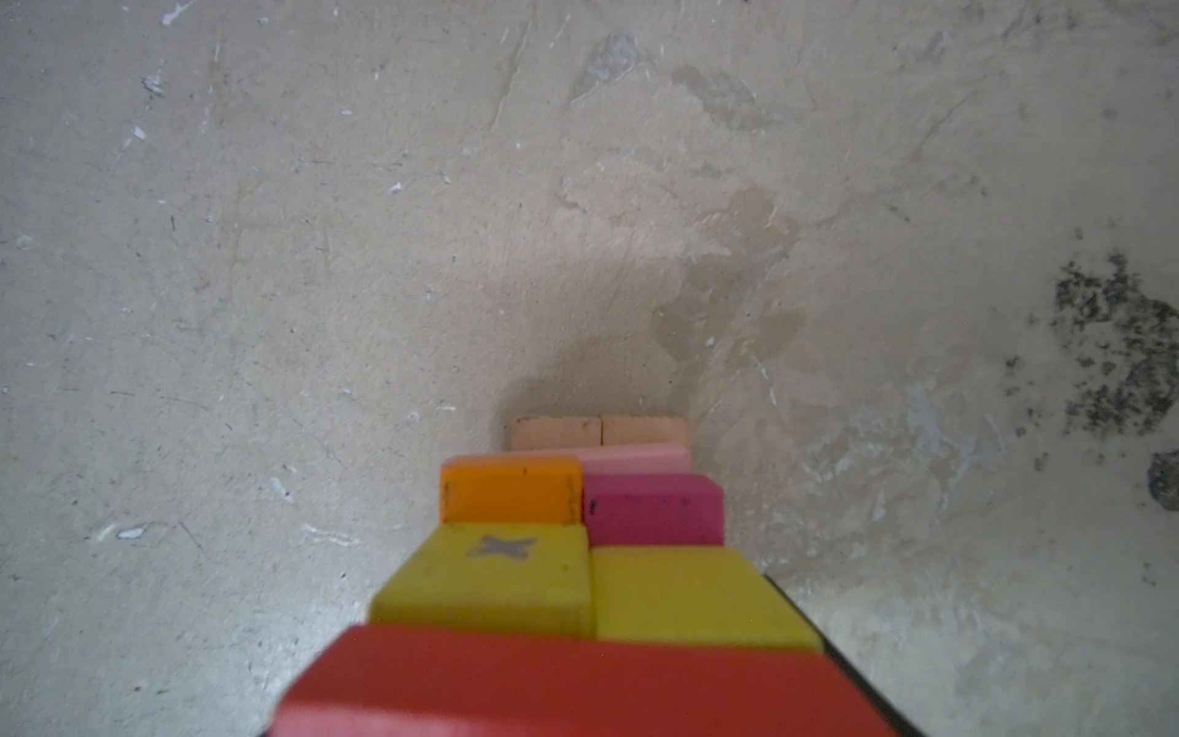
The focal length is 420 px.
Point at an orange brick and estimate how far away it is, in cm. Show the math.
Location: (489, 487)
Endpoints: (439, 488), (581, 490)
Size in the image = √((581 − 439)² + (490 − 488)²) = 142 px
Actual size ≈ 2.9 cm
Depth = focal length × actual size ÷ size in the image = 420 × 2.9 ÷ 142 = 8.6 cm
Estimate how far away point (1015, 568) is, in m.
0.133
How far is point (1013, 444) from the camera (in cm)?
13.5
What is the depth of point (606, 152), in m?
0.132
